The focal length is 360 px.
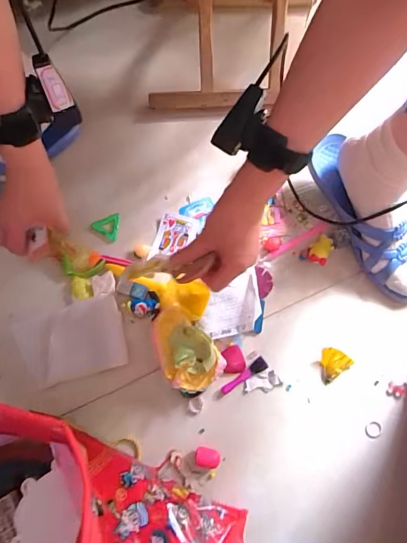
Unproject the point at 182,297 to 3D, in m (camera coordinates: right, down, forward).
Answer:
(-0.030, 0.037, 0.517)

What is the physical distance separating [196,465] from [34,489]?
0.186 metres

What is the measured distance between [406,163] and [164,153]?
0.358 m

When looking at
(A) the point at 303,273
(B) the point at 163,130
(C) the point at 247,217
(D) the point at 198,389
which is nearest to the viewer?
(C) the point at 247,217

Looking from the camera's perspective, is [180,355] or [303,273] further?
[303,273]

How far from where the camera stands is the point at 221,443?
1.537ft

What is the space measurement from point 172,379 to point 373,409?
267 mm

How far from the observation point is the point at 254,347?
1.645 ft

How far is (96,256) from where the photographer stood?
1.748 ft

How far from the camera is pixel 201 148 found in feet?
1.949

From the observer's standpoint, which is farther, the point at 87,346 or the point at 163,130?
the point at 163,130

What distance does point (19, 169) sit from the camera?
1.378 ft

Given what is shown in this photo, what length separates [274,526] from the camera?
43.9 centimetres

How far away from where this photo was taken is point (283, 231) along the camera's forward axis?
550 mm

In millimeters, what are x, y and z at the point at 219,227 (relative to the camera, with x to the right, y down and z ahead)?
(18, -48, 395)

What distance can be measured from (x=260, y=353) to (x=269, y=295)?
85mm

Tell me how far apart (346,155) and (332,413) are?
34.8 cm

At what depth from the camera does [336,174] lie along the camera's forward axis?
52.4cm

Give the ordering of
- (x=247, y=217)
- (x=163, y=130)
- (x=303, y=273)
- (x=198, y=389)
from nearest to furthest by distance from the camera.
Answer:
(x=247, y=217)
(x=198, y=389)
(x=303, y=273)
(x=163, y=130)

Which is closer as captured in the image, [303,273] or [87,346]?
[87,346]

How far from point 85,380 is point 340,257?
39.8 cm

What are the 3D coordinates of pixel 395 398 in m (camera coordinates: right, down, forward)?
(0.256, 0.169, 0.484)

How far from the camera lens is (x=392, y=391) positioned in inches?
19.09
